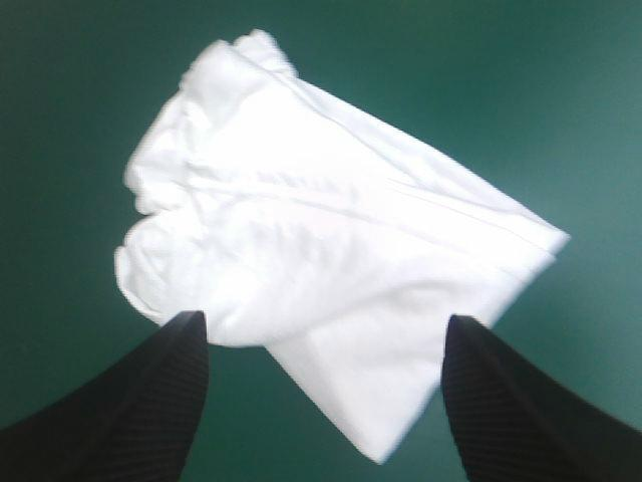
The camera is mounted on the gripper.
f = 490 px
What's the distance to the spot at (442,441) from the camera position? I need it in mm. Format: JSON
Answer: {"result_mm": 259}
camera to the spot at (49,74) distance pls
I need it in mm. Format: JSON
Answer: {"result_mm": 422}
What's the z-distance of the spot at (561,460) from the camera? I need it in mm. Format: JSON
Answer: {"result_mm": 67}
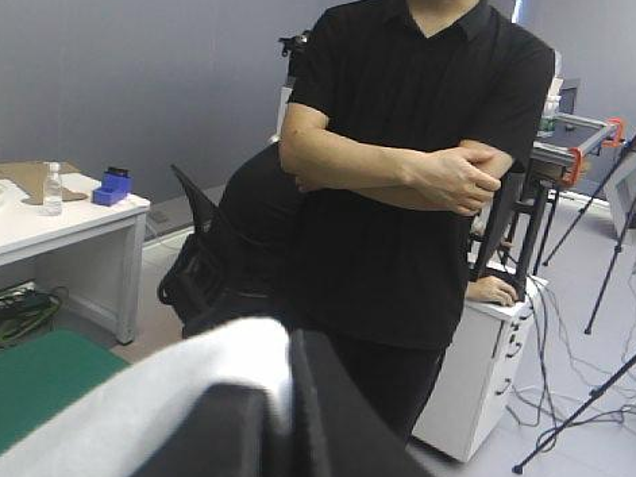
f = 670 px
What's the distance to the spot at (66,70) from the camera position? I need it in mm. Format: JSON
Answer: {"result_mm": 2772}
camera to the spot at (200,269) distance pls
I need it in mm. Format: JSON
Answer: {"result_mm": 2210}
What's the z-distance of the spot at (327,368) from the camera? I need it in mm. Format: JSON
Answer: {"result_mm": 104}
